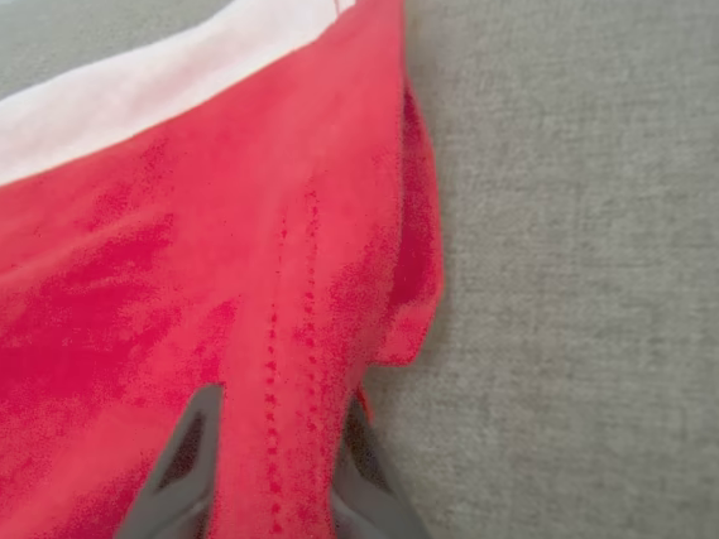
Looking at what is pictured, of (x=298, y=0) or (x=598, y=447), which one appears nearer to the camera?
(x=598, y=447)

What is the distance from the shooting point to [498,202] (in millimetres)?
99

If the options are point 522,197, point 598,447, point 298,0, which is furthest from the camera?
point 298,0

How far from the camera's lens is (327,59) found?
0.438 ft

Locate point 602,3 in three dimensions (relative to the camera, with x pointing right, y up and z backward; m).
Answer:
(0.042, 0.046, -0.117)

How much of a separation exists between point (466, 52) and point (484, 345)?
0.201ft

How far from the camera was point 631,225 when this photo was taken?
0.09 m

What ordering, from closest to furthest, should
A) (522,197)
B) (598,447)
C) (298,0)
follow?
(598,447) → (522,197) → (298,0)

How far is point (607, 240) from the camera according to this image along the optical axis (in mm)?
88

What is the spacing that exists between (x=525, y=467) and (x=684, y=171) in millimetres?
47

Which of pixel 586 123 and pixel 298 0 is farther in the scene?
pixel 298 0

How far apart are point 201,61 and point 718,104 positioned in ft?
0.37

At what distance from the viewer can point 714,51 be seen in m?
0.10

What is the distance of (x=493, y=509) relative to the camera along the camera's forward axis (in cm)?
7.4

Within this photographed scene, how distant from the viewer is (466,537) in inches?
2.91

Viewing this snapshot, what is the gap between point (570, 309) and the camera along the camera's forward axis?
0.08m

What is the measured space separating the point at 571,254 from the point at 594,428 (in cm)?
2.5

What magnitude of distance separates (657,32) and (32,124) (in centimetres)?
14.6

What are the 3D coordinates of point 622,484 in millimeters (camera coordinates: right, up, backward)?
(29, -24, -69)

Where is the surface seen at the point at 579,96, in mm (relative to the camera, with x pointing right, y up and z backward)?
(34, 27, -105)

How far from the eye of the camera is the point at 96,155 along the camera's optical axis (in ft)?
0.48
